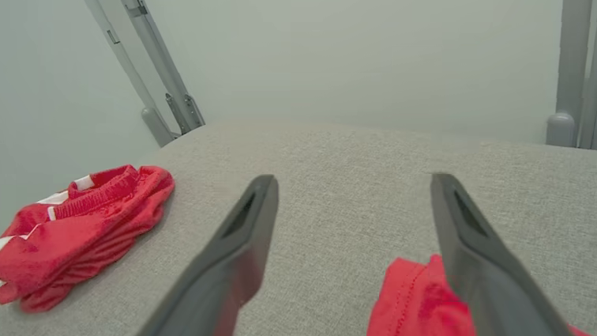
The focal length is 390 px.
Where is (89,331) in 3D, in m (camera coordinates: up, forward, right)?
(-0.129, 0.328, -0.163)

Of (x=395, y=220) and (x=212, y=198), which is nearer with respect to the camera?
(x=395, y=220)

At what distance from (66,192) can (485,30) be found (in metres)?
0.624

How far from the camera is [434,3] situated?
1.978 ft

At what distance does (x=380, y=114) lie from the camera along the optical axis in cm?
81.1

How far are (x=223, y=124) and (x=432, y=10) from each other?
15.17 inches

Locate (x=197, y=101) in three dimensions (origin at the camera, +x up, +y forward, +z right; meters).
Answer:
(0.201, 1.217, -0.303)

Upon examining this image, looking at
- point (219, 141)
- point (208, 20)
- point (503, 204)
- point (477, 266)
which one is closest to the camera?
point (477, 266)

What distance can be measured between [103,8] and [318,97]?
23.92 inches

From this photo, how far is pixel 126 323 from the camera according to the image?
12.51 inches

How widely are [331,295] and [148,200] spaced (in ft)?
0.746

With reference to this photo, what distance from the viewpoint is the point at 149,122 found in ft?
3.892

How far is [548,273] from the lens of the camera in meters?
0.230

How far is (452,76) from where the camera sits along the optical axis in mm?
658

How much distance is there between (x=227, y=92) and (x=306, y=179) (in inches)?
29.78

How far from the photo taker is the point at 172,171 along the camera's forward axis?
1.696 feet

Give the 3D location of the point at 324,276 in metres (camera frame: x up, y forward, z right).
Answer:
(-0.079, 0.287, 0.020)

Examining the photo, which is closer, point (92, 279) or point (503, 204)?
point (503, 204)

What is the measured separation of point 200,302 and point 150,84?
47.25 inches

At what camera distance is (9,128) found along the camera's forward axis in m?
0.930

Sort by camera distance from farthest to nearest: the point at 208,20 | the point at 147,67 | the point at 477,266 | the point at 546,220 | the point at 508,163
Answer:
1. the point at 147,67
2. the point at 208,20
3. the point at 508,163
4. the point at 546,220
5. the point at 477,266

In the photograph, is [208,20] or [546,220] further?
[208,20]

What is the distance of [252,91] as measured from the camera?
40.45 inches
